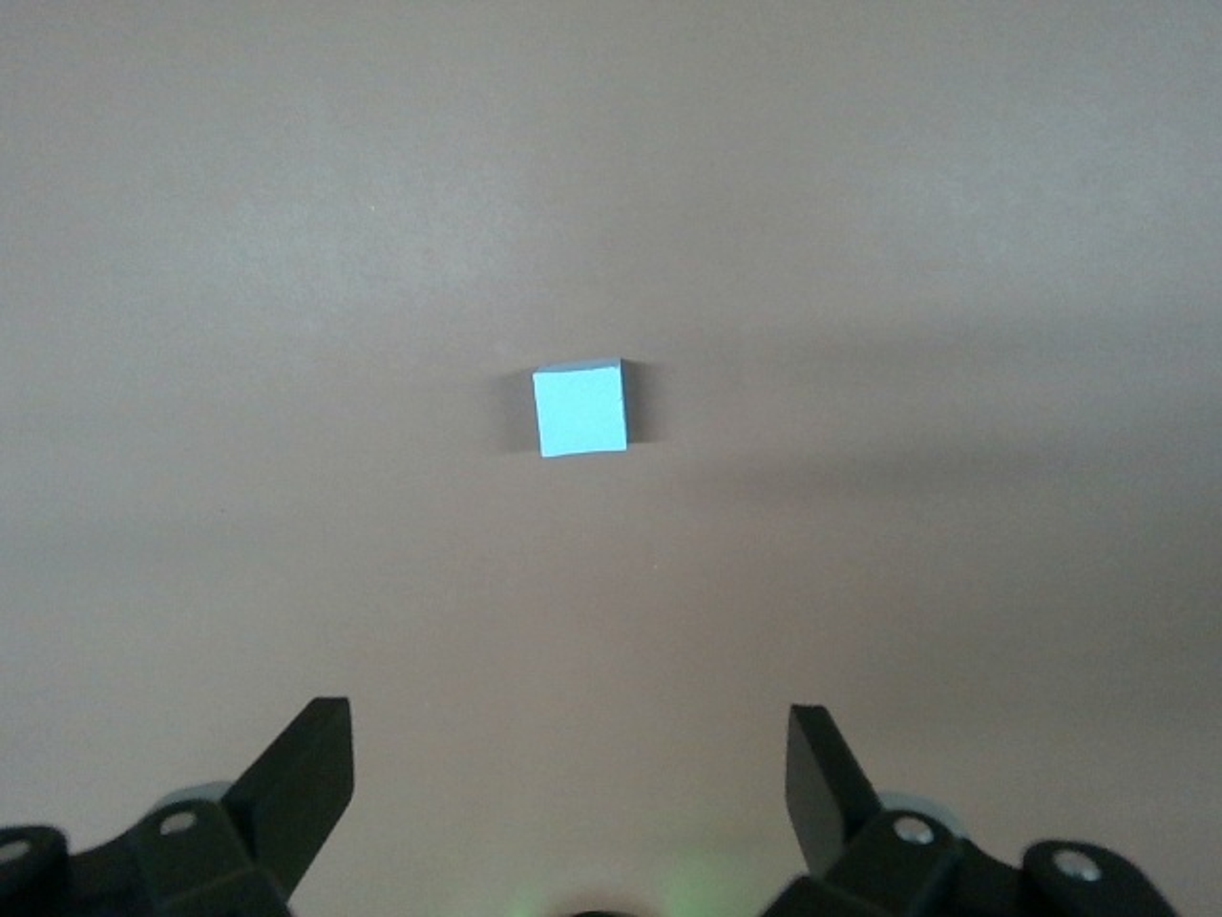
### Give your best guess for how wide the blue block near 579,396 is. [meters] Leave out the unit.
0.059

